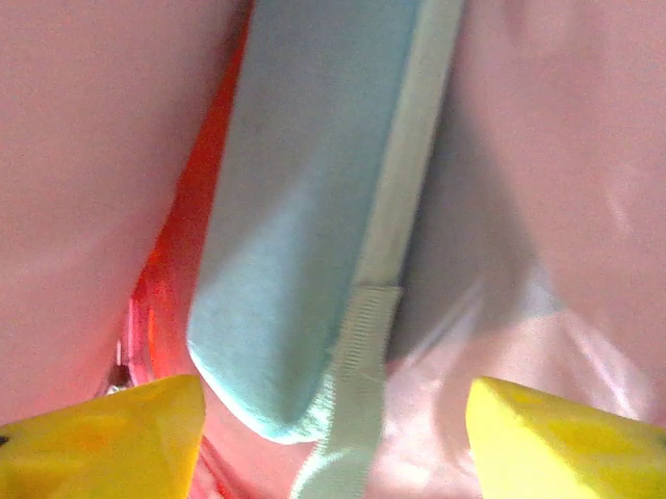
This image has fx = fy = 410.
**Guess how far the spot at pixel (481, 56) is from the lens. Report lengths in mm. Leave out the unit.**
106

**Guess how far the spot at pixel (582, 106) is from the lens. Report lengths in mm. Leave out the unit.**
94

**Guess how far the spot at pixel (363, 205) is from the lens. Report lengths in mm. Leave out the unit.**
107

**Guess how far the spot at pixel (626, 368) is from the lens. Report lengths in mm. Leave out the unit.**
92

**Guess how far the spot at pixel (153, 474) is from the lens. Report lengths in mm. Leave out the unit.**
68

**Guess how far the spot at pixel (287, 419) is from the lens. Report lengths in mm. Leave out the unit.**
117

